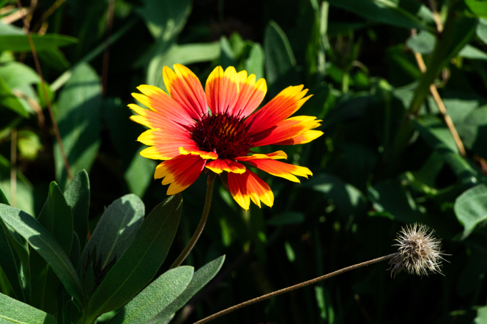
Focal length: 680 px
Depth-wise, which is further back, the thin dry stalk at x=441, y=107 or the plant stem at x=199, y=227?
the thin dry stalk
Tell me the distance between the camera and the lance-shaped leaf at x=63, y=237. I need it in centimeters.
21.1 cm
What distance separates the red and yellow flower from the camera? I need it in centimeters.
22.6 cm
